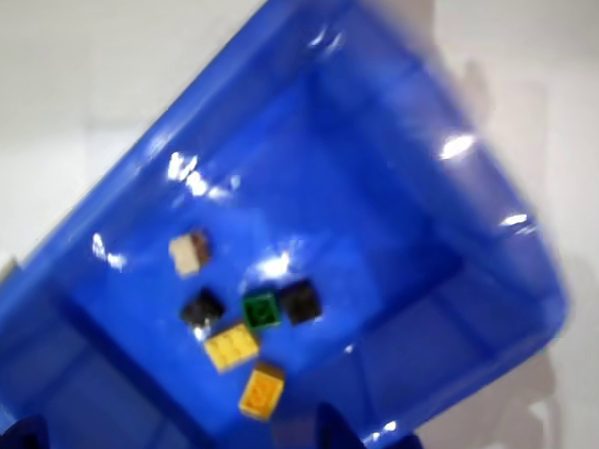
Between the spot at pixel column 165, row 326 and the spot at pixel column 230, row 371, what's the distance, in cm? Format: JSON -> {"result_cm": 4.2}
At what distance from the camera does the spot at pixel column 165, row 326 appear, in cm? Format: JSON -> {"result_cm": 18.3}
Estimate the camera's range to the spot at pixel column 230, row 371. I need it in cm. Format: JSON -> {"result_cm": 18.7}
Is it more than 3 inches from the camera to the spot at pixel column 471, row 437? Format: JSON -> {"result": true}
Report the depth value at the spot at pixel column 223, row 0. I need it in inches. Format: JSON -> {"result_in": 5.9}
